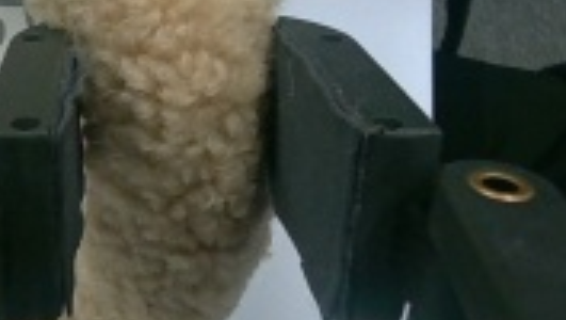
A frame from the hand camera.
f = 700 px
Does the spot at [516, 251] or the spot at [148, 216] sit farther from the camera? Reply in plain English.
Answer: The spot at [148, 216].
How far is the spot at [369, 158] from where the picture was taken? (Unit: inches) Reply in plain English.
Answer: Around 3.3 in.
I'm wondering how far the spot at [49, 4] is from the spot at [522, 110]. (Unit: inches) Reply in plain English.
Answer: The distance is about 11.6 in.
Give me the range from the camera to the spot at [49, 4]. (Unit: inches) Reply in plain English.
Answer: Depth: 3.8 in.
